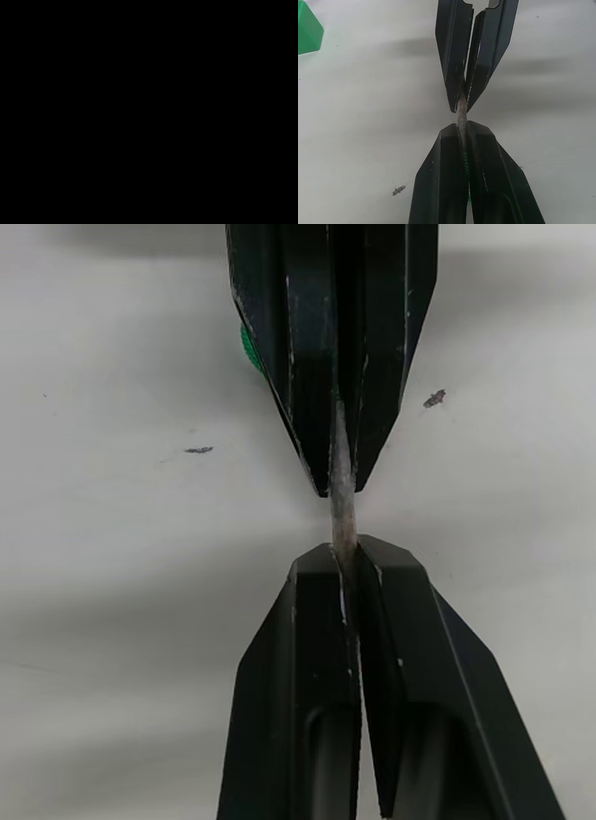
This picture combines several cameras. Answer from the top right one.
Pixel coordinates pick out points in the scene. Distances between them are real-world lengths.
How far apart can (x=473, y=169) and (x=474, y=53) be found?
0.05 metres

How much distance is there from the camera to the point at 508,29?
0.09 metres

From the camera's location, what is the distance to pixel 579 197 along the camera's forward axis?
3.91 inches

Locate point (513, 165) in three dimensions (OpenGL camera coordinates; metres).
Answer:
(0.022, -0.018, -0.068)

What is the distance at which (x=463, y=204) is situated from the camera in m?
0.06

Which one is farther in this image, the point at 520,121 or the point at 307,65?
the point at 307,65

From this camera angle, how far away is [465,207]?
60 mm

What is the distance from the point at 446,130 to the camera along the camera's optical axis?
82mm

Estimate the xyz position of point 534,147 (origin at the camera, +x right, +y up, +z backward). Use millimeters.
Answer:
(48, -19, -113)

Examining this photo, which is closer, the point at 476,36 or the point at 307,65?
the point at 476,36

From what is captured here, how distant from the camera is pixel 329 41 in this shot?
0.631 ft

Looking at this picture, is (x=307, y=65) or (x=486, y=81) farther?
(x=307, y=65)

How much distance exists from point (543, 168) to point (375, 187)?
0.297 ft

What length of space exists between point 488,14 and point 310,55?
0.575ft

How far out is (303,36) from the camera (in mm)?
168

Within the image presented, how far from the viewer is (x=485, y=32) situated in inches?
3.44

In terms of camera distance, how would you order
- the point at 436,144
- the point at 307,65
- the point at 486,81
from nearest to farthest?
the point at 436,144 → the point at 486,81 → the point at 307,65

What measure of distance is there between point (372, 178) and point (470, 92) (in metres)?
0.07

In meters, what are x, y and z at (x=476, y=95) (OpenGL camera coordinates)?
(0.015, 0.008, -0.102)

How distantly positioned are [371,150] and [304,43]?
4.93 inches

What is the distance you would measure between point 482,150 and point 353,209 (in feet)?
0.27

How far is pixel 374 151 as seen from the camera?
122mm

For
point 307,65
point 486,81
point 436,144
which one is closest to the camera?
point 436,144
